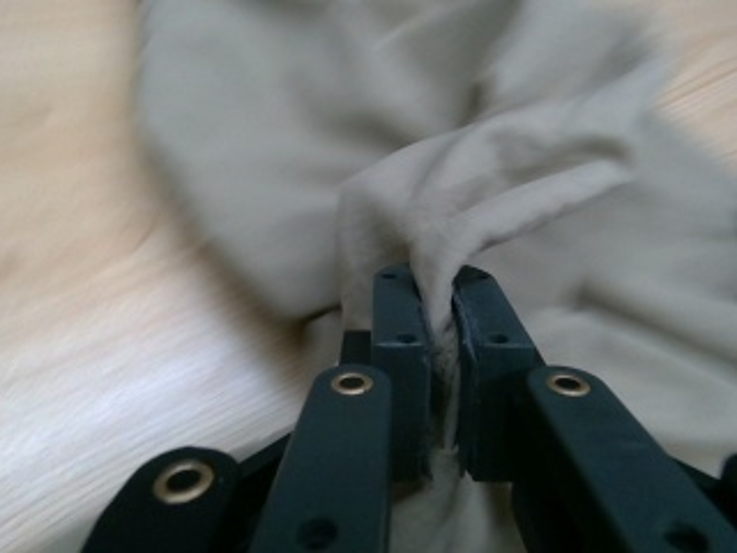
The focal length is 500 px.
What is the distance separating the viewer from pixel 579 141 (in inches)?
6.56

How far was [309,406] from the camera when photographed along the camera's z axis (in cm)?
6.7

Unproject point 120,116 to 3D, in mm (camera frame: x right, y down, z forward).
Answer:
(-101, -66, 206)

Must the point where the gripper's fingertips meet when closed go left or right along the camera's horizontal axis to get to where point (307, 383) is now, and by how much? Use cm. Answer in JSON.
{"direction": "left", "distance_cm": 3.2}

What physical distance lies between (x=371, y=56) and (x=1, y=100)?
15.0 cm

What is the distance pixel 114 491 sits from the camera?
135mm

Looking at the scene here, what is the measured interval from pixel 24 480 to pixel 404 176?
13.1cm

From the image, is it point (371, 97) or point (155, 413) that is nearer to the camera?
point (155, 413)

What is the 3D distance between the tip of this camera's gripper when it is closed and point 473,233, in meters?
0.022

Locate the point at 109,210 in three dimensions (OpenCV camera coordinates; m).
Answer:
(-0.093, -0.024, 0.181)

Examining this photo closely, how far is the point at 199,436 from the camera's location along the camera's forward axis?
14.6 centimetres

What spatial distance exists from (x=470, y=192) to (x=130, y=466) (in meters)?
0.122

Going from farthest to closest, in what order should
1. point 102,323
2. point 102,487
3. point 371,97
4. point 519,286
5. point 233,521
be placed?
point 371,97
point 519,286
point 102,323
point 102,487
point 233,521

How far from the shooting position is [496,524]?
10.3 cm

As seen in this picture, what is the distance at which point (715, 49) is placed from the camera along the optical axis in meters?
0.337

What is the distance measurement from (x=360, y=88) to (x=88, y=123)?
11.0 centimetres

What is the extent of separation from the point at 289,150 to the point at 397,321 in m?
0.134

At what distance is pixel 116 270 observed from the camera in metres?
0.169

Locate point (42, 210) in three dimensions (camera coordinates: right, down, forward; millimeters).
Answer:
(-113, -23, 176)

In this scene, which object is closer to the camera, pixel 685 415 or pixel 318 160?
pixel 685 415

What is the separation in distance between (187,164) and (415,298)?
0.128m

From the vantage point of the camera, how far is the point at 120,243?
0.574ft

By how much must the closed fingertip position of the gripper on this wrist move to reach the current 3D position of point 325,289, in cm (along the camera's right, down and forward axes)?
(-2.7, -0.3, 5.9)

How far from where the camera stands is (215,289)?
0.565 ft

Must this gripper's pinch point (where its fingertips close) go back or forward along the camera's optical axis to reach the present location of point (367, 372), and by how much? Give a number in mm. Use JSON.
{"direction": "back", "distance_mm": 39}

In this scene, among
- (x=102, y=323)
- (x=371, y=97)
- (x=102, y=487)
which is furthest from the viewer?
(x=371, y=97)

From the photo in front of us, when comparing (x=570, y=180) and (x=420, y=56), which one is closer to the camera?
(x=570, y=180)
